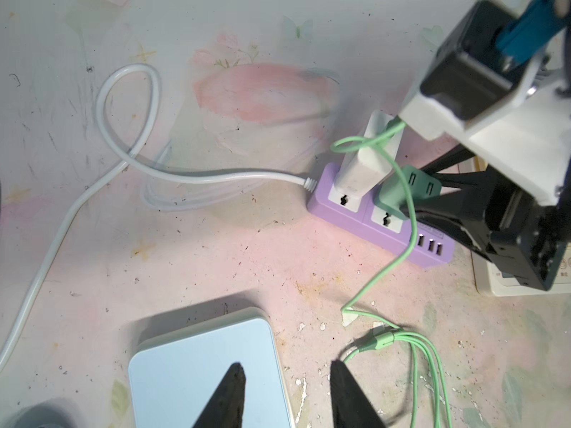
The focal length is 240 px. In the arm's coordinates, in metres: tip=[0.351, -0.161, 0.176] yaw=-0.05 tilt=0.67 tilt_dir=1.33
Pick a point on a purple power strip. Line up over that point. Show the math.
Purple power strip: pixel (357, 223)
Going straight down, the gripper lands at: (266, 314)
Error right in the picture: about 0.092 m
Error up in the picture: about 0.082 m
Picture right, in the arm's axes = (cos(yaw), sin(yaw)) = (cos(-0.05), sin(-0.05)) = (0.999, -0.050)
Picture up, in the arm's axes = (-sin(yaw), cos(yaw)) = (0.050, 0.999)
Move = error right * picture right + error up * picture up = 0.092 * (0.999, -0.050) + 0.082 * (0.050, 0.999) = (0.096, 0.077) m
Goal = tip + move = (0.351, -0.161) + (0.096, 0.077) = (0.447, -0.084) m
Length of the move = sqrt(0.096^2 + 0.077^2) = 0.123 m
Already lined up (within 0.02 m)? 0.123 >= 0.02, so no
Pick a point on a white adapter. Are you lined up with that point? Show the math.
White adapter: pixel (364, 170)
Going straight down, the gripper lands at: (266, 314)
Error right in the picture: about 0.075 m
Error up in the picture: about 0.111 m
Picture right, in the arm's axes = (cos(yaw), sin(yaw)) = (cos(-0.05), sin(-0.05)) = (0.999, -0.050)
Picture up, in the arm's axes = (-sin(yaw), cos(yaw)) = (0.050, 0.999)
Move = error right * picture right + error up * picture up = 0.075 * (0.999, -0.050) + 0.111 * (0.050, 0.999) = (0.080, 0.107) m
Goal = tip + move = (0.351, -0.161) + (0.080, 0.107) = (0.431, -0.054) m
Length of the move = sqrt(0.080^2 + 0.107^2) = 0.134 m
Lined up (within 0.02 m)? 0.134 >= 0.02, so no
